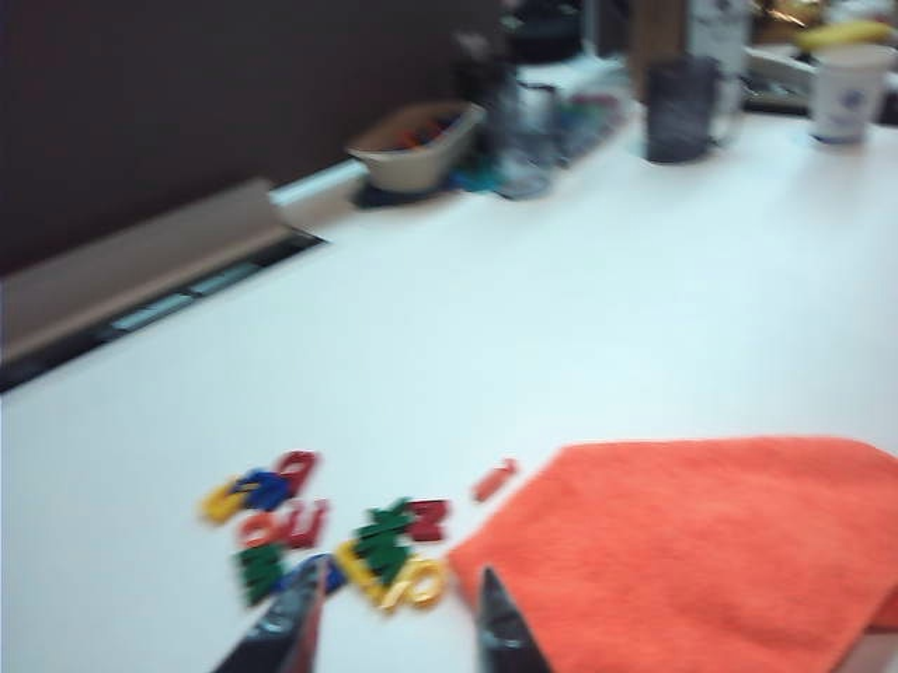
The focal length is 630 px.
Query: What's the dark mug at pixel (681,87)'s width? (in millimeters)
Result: ~69 mm
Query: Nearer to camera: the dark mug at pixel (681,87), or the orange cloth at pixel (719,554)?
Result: The orange cloth
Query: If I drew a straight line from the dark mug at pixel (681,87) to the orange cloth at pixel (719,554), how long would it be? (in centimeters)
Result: ~52.2 cm
